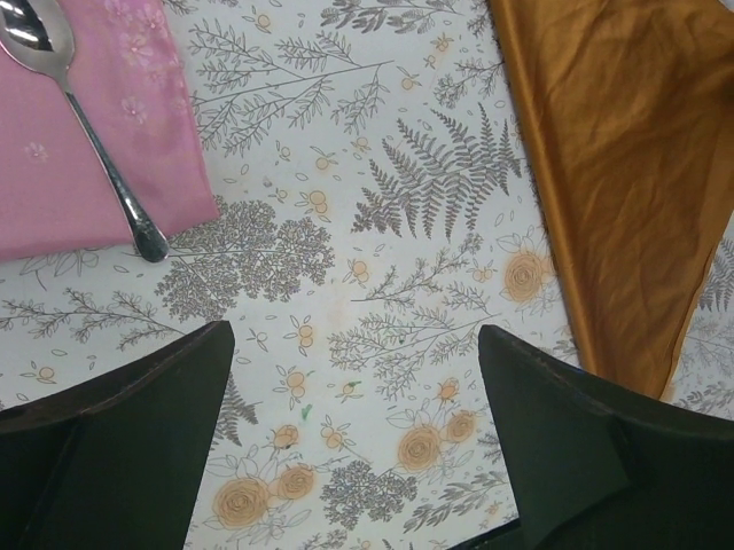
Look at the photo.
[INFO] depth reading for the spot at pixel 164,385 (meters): 0.099
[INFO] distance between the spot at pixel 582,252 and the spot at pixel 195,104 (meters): 0.342
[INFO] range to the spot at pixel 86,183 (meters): 0.262
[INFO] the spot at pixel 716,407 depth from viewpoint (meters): 0.517
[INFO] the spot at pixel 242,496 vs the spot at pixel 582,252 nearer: spot at pixel 242,496
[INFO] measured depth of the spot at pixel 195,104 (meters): 0.280
